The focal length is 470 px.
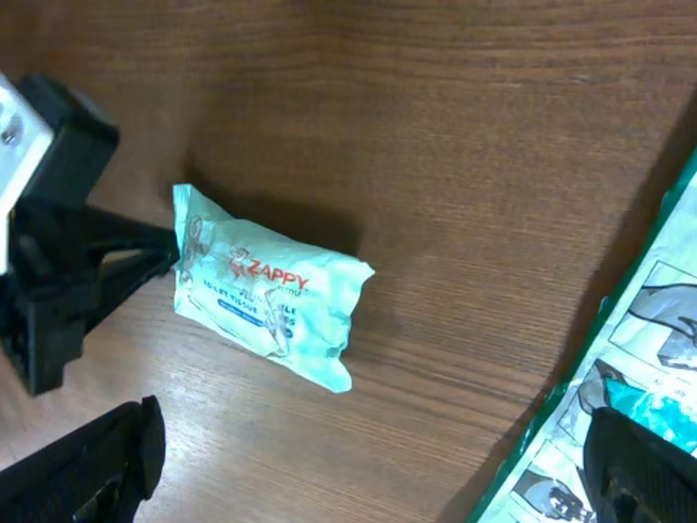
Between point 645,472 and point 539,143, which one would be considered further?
point 539,143

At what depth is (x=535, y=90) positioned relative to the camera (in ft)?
0.679

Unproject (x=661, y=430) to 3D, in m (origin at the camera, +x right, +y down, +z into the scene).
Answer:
(0.128, 0.069, 0.188)

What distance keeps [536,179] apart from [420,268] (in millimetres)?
70

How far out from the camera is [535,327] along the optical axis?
0.726ft

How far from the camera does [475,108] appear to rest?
21.9 cm

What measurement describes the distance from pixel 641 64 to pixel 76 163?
0.233m

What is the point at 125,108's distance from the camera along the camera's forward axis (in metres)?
0.307

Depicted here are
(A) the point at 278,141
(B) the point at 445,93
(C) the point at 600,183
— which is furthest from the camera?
(A) the point at 278,141

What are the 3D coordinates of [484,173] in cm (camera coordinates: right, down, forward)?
(6.5, -4.2, 22.1)

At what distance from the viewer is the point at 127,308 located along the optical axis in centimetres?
33.4

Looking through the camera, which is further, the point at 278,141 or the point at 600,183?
the point at 278,141

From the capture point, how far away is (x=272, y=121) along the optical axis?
264mm

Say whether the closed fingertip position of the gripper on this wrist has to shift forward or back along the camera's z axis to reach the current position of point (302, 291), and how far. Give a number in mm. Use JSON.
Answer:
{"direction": "forward", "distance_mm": 136}

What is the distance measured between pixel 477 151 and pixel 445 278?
0.208 feet

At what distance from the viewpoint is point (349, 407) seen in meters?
0.271

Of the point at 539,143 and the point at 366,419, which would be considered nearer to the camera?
the point at 539,143

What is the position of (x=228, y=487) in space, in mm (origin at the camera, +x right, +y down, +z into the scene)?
(-80, 152, 319)

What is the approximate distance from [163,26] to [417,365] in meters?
0.249

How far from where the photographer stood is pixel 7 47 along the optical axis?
34.6 cm

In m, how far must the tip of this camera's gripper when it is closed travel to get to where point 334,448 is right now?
0.199

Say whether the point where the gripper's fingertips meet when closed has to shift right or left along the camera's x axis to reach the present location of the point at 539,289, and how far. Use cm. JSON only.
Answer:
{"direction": "right", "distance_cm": 8.7}

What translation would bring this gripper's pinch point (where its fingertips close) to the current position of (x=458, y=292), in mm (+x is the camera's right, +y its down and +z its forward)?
(52, -19, 140)

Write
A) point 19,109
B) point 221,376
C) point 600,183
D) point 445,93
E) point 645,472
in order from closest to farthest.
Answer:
1. point 645,472
2. point 19,109
3. point 600,183
4. point 445,93
5. point 221,376

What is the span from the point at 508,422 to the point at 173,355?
0.218m

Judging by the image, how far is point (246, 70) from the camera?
26.7 cm

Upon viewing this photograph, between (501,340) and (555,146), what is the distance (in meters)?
0.095
